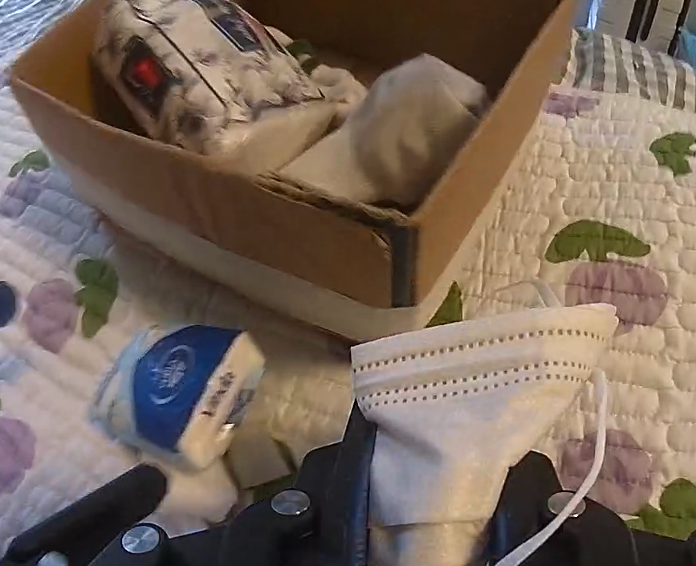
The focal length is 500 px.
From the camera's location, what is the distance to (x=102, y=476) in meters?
0.19

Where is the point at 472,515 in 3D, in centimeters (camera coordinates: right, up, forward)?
(2.0, -4.1, 7.8)

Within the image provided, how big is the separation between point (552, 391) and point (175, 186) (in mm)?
133

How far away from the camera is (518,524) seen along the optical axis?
7.1cm

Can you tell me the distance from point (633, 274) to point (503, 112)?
11.7 cm

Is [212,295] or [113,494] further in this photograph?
[212,295]

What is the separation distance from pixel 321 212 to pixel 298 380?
112mm

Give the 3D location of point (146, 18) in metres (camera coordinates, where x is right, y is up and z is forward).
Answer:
(-0.101, 0.124, 0.200)

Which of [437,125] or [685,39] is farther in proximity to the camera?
[685,39]

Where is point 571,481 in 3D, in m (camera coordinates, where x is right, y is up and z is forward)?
(0.087, -0.080, 0.173)

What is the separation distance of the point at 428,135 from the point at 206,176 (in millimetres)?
98

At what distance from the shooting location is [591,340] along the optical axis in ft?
0.30

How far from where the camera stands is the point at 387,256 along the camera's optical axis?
0.14m

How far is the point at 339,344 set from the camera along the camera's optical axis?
22.9 centimetres

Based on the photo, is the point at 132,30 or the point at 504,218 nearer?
the point at 132,30

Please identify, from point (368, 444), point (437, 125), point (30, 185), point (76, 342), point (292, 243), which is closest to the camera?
point (368, 444)

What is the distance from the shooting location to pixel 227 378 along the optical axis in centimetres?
17.5

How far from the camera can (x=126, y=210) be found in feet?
0.68

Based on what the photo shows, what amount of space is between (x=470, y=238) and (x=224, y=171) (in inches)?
4.08

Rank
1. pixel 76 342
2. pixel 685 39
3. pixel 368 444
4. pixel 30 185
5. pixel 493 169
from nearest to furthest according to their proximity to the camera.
pixel 368 444, pixel 493 169, pixel 76 342, pixel 30 185, pixel 685 39

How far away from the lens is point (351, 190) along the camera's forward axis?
0.22 m

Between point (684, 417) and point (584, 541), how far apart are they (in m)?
0.15

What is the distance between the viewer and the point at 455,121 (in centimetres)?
19.3
